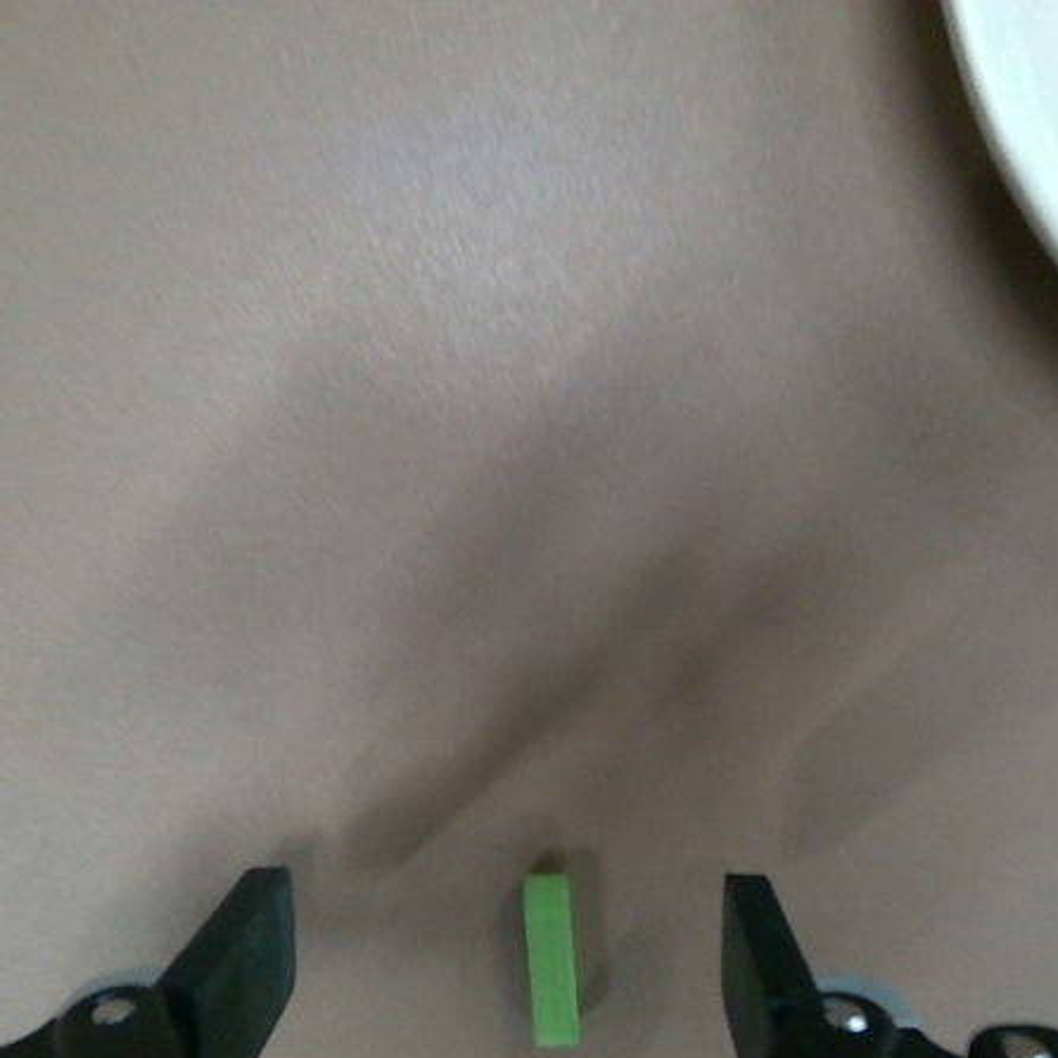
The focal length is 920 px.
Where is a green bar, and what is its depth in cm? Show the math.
Pixel: (546, 890)
Endpoints: (544, 873), (558, 1045)
Span in the image = sqrt((558 - 544)^2 + (1045 - 873)^2) = 173 px
True span: about 3.1 cm
Distance = focal length * true span / span in the image = 920 * 3.1 / 173 = 16.5 cm
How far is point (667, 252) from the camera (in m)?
0.153
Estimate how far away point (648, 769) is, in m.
0.167
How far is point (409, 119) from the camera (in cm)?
14.9
